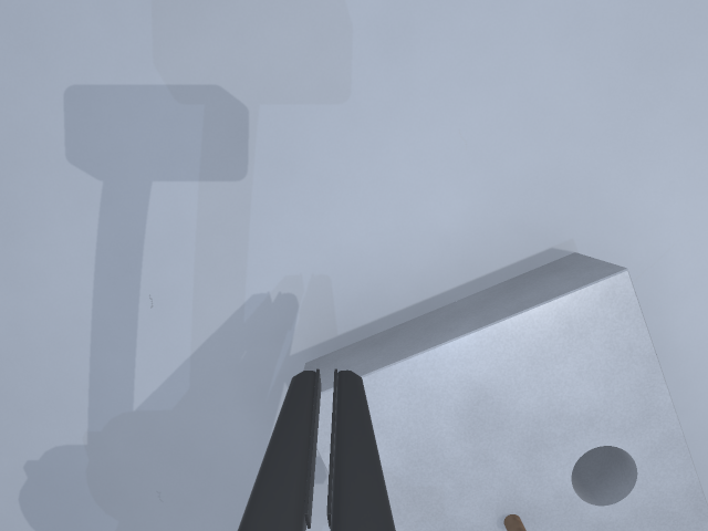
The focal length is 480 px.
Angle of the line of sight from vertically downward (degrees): 10
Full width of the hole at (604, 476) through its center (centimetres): 2.2
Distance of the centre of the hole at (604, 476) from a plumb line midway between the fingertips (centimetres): 10.2
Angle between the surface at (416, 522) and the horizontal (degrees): 0
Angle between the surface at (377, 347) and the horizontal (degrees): 90
